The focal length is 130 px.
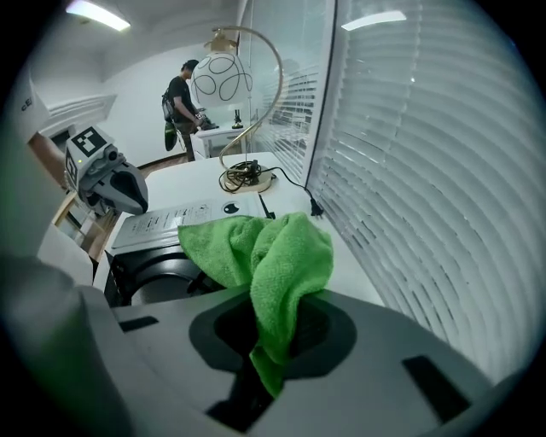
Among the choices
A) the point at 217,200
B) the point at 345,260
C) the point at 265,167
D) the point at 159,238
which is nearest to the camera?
the point at 159,238

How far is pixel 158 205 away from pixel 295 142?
478mm

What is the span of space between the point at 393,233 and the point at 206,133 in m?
1.695

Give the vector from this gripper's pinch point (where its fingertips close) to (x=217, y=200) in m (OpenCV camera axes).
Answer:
(-0.086, -0.082, 0.086)

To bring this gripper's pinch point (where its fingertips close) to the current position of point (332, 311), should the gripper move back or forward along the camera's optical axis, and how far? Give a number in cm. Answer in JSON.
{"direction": "back", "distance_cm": 4.8}

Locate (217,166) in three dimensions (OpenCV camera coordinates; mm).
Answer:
(-236, -212, 472)

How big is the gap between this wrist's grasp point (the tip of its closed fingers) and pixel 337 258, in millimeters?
176

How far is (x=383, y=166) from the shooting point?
16.6 cm

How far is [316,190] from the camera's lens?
36.1 cm

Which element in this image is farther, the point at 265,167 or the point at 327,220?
the point at 265,167

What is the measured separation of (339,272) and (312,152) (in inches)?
11.16

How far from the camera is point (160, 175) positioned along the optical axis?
1.403ft

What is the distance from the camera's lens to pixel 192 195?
334mm

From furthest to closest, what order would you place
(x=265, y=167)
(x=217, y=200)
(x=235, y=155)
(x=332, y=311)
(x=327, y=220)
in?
(x=235, y=155) → (x=265, y=167) → (x=327, y=220) → (x=217, y=200) → (x=332, y=311)

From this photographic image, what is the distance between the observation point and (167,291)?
0.095m

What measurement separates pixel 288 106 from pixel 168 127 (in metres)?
1.815

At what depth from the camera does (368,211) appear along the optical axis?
21.2cm

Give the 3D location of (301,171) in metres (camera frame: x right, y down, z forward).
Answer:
(0.081, -0.146, 0.386)

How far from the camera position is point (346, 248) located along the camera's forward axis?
0.243 m

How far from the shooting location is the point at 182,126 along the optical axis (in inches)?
48.93

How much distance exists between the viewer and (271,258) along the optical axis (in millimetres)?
81

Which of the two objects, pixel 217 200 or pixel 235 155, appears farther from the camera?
pixel 235 155

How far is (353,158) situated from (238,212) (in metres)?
0.241

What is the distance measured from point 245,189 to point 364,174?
28.4 cm

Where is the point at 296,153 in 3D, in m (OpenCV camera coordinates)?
(0.070, -0.221, 0.406)

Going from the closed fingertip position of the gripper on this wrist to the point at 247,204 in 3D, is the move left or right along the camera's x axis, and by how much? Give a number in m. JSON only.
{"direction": "left", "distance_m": 0.035}

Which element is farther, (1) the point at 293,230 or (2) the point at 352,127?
(2) the point at 352,127
